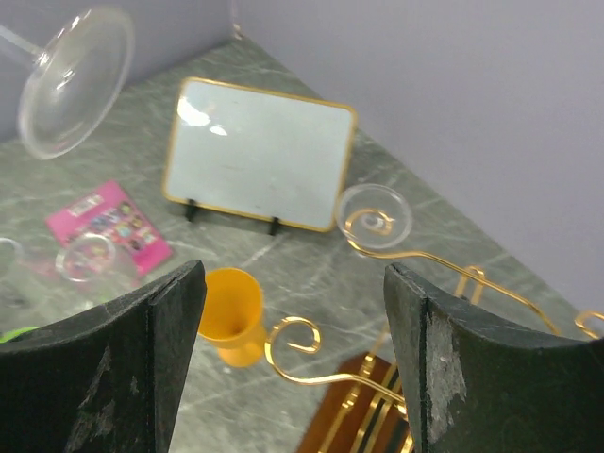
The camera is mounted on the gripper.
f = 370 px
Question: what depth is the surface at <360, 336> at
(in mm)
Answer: About 557mm.

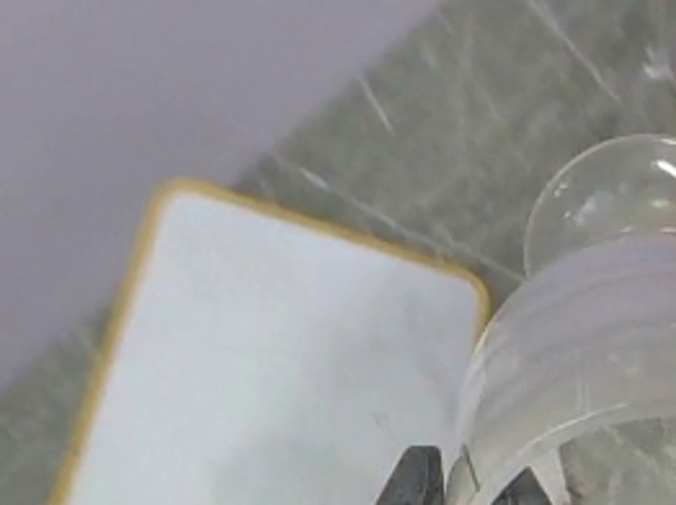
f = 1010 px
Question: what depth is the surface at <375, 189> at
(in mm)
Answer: About 741mm.

